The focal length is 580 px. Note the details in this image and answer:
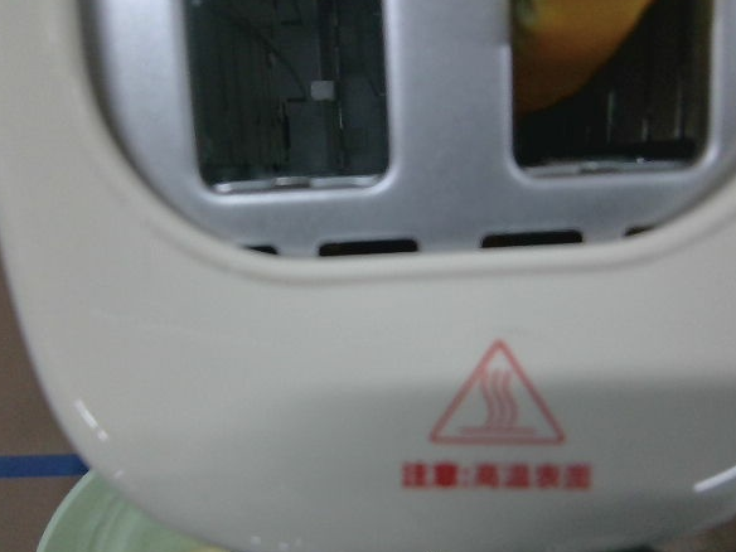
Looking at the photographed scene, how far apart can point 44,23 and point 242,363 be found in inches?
1.92

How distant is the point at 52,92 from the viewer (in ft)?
0.237

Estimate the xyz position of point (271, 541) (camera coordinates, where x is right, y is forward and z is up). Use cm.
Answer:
(-1.4, 8.4, -3.8)

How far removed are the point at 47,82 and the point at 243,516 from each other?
63mm

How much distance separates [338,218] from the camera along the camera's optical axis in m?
0.078

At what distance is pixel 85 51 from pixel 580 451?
0.083 metres

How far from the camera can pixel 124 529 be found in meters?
0.247

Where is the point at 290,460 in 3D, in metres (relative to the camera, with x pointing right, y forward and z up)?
(-0.011, 0.080, -0.025)

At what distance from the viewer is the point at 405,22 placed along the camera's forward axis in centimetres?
7.3

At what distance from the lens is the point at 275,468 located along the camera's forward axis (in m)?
0.080

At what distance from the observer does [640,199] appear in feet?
0.250

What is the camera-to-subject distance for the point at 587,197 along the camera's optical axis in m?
0.076

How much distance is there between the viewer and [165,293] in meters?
0.077

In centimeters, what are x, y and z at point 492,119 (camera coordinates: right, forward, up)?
(1.6, 7.5, 2.0)

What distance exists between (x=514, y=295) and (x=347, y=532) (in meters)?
0.040

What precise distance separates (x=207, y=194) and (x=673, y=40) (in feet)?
0.221

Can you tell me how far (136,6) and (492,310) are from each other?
60mm

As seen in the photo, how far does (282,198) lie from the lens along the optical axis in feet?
0.257
